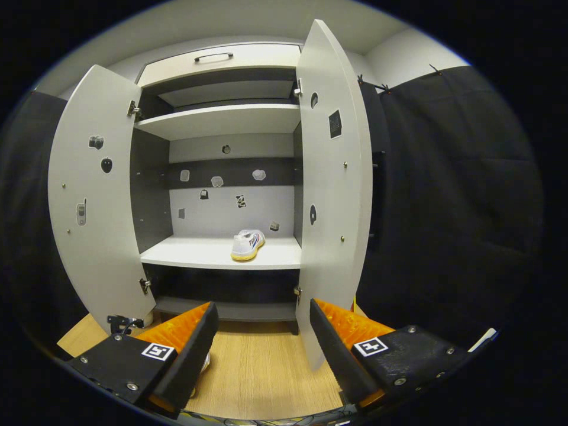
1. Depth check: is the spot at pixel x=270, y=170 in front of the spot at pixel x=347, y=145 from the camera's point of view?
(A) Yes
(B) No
B
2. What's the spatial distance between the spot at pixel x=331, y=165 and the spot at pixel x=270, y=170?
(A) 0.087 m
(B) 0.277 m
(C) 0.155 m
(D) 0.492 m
D
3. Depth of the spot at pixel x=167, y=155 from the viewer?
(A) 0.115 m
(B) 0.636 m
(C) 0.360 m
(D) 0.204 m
B
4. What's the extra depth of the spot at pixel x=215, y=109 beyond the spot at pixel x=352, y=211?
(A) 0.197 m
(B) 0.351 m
A
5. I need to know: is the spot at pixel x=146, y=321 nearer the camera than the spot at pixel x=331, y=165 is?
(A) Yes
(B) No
B
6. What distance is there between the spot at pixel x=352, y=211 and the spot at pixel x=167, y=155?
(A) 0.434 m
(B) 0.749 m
B
